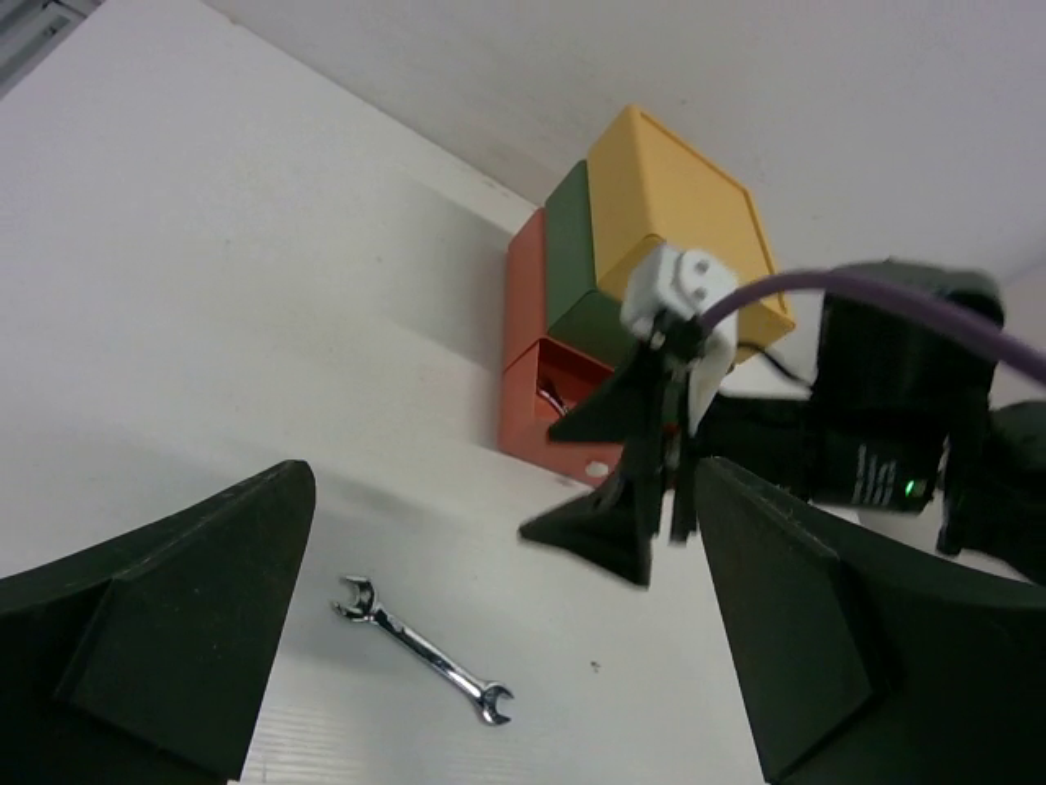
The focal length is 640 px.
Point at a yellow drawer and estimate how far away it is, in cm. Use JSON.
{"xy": [656, 192], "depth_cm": 54.8}
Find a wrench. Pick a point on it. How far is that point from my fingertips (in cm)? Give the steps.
Where the fingertips would meet: pixel (502, 471), depth ≈ 14.9 cm
Wrench: pixel (362, 609), depth ≈ 43.5 cm
Ahead = object depth - fingertip depth = 43.5 - 14.9 = 28.6 cm
Right of the fingertips ≈ -10.7 cm
Down from the fingertips ≈ 12.6 cm
Straight-line distance = sqrt(ahead^2 + right^2 + down^2) = sqrt(28.6^2 + (-10.7)^2 + 12.6^2) = 33.0 cm
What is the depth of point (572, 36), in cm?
70.8
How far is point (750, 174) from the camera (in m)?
0.84
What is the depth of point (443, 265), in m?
0.68
